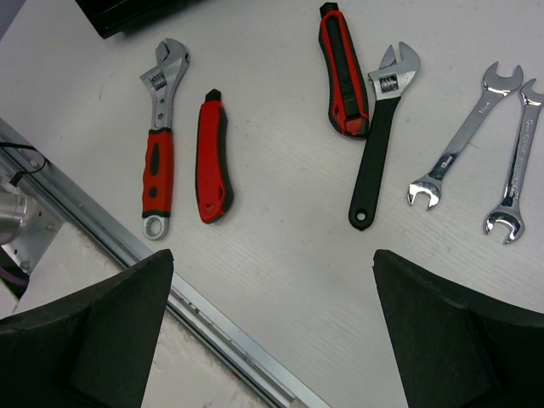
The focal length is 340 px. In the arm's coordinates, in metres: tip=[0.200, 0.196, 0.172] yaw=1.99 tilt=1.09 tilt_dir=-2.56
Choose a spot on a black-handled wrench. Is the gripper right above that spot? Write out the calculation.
Black-handled wrench: at (389, 81)
Where the gripper would land: (333, 271)
Error right in the image ≈ 0.067 m
Error up in the image ≈ 0.182 m
Image right, in the arm's axes = (cos(yaw), sin(yaw)) = (cos(1.99), sin(1.99)) = (-0.407, 0.913)
Image up, in the arm's axes = (-sin(yaw), cos(yaw)) = (-0.913, -0.407)
Move = error right · image right + error up · image up = 0.067 · (-0.407, 0.913) + 0.182 · (-0.913, -0.407) = (-0.193, -0.013) m
Target = tip + move = (0.200, 0.196) + (-0.193, -0.013) = (0.007, 0.183) m
Length of the move = √((-0.193)² + (-0.013)²) = 0.193 m
Lined up (within 0.02 m)? 0.193 ≥ 0.02, so no
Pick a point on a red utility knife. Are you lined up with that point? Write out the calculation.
Red utility knife: at (212, 183)
Where the gripper would land: (333, 271)
Error right in the image ≈ -0.120 m
Error up in the image ≈ 0.095 m
Image right, in the arm's axes = (cos(yaw), sin(yaw)) = (cos(1.99), sin(1.99)) = (-0.407, 0.913)
Image up, in the arm's axes = (-sin(yaw), cos(yaw)) = (-0.913, -0.407)
Move = error right · image right + error up · image up = -0.120 · (-0.407, 0.913) + 0.095 · (-0.913, -0.407) = (-0.038, -0.148) m
Target = tip + move = (0.200, 0.196) + (-0.038, -0.148) = (0.162, 0.048) m
Length of the move = √((-0.038)² + (-0.148)²) = 0.153 m
Lined up (within 0.02 m)? 0.153 ≥ 0.02, so no
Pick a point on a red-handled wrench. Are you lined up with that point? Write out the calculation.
Red-handled wrench: at (161, 80)
Where the gripper would land: (333, 271)
Error right in the image ≈ -0.197 m
Error up in the image ≈ 0.237 m
Image right, in the arm's axes = (cos(yaw), sin(yaw)) = (cos(1.99), sin(1.99)) = (-0.407, 0.913)
Image up, in the arm's axes = (-sin(yaw), cos(yaw)) = (-0.913, -0.407)
Move = error right · image right + error up · image up = -0.197 · (-0.407, 0.913) + 0.237 · (-0.913, -0.407) = (-0.136, -0.276) m
Target = tip + move = (0.200, 0.196) + (-0.136, -0.276) = (0.064, -0.080) m
Length of the move = √((-0.136)² + (-0.276)²) = 0.308 m
Lined up (within 0.02 m)? 0.308 ≥ 0.02, so no
